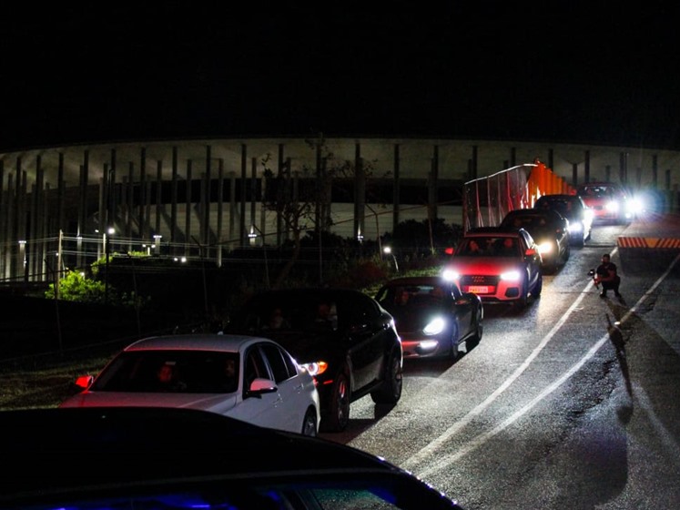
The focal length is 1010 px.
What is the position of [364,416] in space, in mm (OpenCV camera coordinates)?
(327, 2154, 13491)

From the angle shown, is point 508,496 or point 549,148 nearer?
point 508,496

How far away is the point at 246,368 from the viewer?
950 cm

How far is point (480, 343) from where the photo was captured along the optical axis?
19404 mm

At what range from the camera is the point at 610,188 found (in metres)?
46.4

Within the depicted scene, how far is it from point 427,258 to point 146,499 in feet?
103

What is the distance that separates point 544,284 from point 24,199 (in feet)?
163

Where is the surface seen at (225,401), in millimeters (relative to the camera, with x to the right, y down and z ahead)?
(-1006, 1282, 8860)

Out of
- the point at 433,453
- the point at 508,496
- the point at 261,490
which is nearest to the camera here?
the point at 261,490

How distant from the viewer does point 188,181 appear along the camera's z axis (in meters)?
66.1

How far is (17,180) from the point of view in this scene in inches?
2684

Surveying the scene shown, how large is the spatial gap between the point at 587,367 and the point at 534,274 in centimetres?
853

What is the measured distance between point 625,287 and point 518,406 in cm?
1500

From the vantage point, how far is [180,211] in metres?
76.3

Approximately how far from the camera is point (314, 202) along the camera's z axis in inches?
1424

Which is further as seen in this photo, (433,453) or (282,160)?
(282,160)

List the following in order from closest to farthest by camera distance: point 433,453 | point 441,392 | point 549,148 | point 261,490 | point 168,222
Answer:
point 261,490 → point 433,453 → point 441,392 → point 549,148 → point 168,222

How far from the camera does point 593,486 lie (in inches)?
363

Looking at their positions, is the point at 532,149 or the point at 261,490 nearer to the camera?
the point at 261,490

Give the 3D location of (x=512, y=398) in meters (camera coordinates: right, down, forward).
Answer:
(2.40, 1.99, 14.07)

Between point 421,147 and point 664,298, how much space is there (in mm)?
37842

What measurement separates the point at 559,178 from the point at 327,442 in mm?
51339

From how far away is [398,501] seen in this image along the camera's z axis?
2.88 meters
